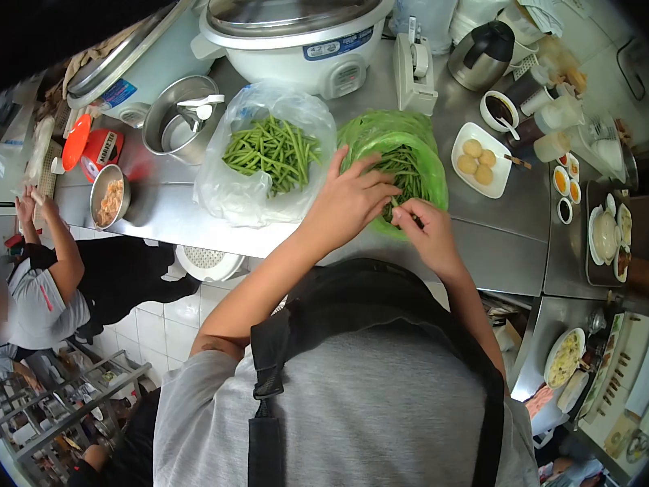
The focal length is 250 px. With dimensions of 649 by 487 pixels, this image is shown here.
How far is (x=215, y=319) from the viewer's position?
321mm

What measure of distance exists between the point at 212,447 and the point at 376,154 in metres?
0.391

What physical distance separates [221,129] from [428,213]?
397 millimetres

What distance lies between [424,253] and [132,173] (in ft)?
2.550

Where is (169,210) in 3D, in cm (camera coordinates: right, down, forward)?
(-38.1, -8.4, 52.7)

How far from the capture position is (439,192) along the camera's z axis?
1.370 feet

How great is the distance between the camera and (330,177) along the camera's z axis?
0.323 metres

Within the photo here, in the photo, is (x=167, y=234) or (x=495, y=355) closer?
(x=495, y=355)

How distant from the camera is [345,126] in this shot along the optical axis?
0.444 m

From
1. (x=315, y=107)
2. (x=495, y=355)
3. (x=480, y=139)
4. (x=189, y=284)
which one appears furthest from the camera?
(x=189, y=284)

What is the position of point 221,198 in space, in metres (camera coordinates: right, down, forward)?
(-0.167, -0.075, 0.378)

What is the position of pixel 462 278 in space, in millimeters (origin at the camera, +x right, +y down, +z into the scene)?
(189, 46, 302)

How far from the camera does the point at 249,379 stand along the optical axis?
17.7 centimetres

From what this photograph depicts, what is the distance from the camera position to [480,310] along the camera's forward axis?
0.984 feet

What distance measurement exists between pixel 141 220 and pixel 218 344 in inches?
18.10

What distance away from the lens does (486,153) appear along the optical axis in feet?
1.447

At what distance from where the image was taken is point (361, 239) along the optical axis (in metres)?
0.495

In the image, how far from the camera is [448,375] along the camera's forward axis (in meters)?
0.177

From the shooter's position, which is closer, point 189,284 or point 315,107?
point 315,107

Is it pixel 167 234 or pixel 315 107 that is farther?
pixel 167 234

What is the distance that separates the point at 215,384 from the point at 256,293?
12.5 cm

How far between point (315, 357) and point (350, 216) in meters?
0.173

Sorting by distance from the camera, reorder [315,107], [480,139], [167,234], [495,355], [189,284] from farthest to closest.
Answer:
[189,284], [167,234], [480,139], [315,107], [495,355]
